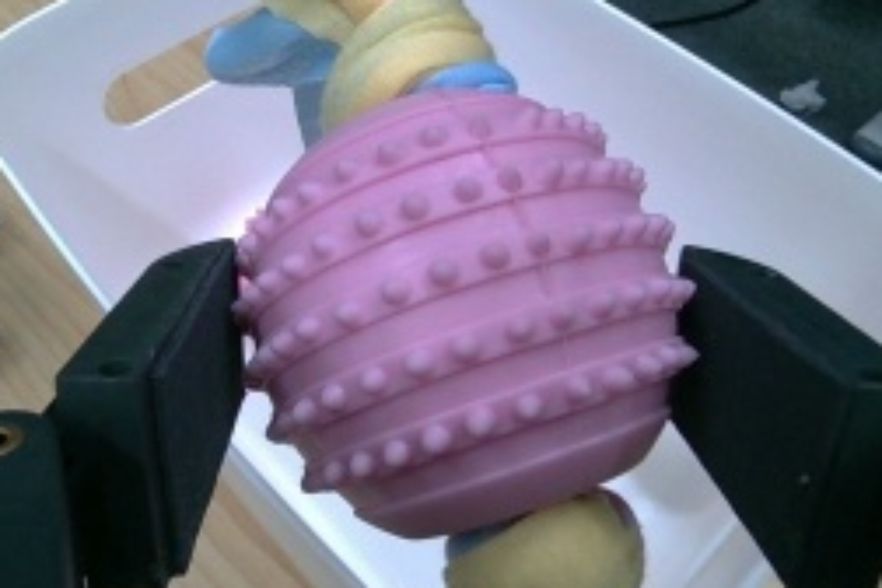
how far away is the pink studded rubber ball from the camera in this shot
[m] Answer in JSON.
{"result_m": 0.079}

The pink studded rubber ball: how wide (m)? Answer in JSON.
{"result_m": 0.053}

